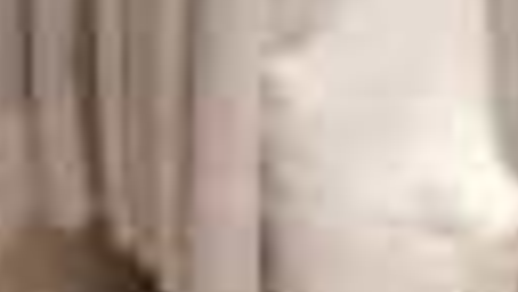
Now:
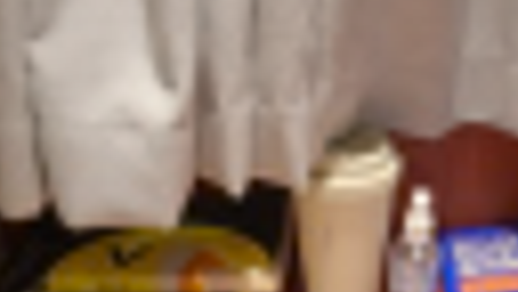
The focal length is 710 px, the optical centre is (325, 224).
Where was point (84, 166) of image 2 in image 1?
[350, 275]
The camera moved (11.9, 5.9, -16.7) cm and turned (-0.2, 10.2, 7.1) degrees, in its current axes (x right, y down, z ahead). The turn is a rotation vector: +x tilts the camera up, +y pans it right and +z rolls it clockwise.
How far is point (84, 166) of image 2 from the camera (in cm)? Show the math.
Match in image 1: (350, 275)
Lens distortion: too large to triangulate
Depth by eye: about 44.0 cm
